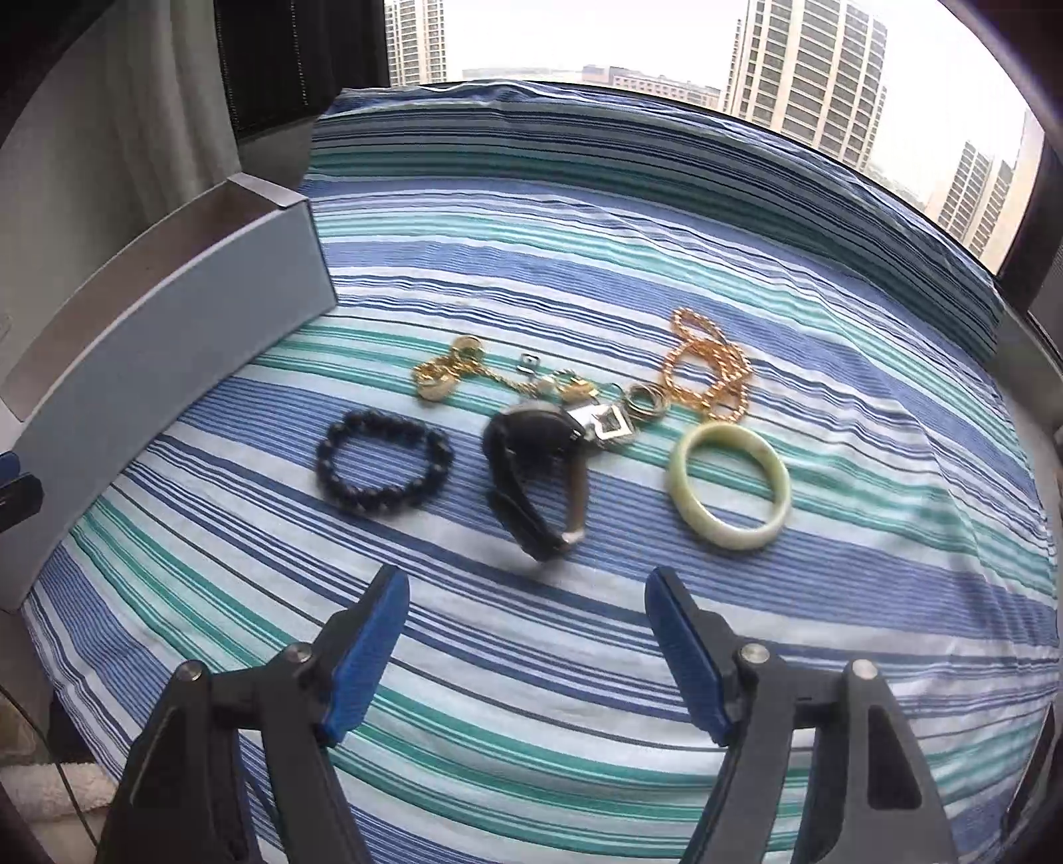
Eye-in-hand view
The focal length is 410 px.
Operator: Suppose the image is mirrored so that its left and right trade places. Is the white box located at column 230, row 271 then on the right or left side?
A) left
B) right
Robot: B
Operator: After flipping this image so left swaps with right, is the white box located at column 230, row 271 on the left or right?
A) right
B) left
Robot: A
